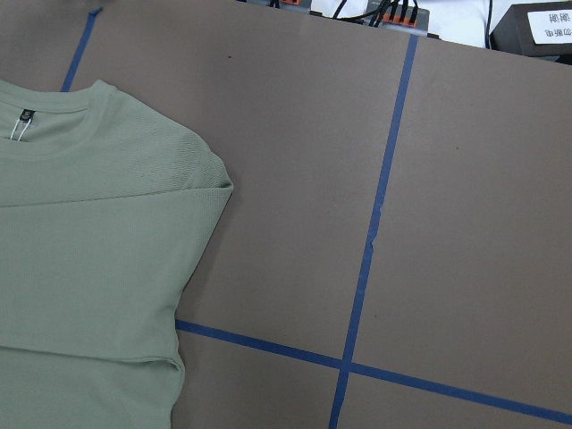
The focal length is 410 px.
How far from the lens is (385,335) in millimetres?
437

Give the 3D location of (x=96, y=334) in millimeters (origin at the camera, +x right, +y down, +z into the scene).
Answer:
(-202, 129, 440)

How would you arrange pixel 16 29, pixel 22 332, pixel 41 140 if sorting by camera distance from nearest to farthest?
pixel 22 332 < pixel 41 140 < pixel 16 29

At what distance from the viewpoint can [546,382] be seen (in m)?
0.424

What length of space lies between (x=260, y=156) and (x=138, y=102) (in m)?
0.165

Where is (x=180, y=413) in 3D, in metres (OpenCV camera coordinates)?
(-0.109, 0.206, 0.425)

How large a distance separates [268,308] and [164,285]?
4.56 inches

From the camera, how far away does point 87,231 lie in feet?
1.528

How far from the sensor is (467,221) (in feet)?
1.514

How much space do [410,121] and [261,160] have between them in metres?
0.182

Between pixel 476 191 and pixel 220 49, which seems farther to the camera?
pixel 220 49

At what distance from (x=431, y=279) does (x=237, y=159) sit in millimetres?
256

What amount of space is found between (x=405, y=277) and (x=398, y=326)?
0.053 metres

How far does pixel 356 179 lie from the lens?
475mm

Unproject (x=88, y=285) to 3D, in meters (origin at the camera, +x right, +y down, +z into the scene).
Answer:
(-0.217, 0.079, 0.452)

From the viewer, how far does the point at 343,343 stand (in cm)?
43.6

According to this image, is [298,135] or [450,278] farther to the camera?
[298,135]

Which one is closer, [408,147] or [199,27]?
[408,147]

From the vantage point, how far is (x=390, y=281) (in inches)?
17.68

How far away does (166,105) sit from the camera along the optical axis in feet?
1.638

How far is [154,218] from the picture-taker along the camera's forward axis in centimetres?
46.9

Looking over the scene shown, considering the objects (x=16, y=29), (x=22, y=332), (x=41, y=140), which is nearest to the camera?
(x=22, y=332)

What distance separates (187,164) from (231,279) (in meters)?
0.144
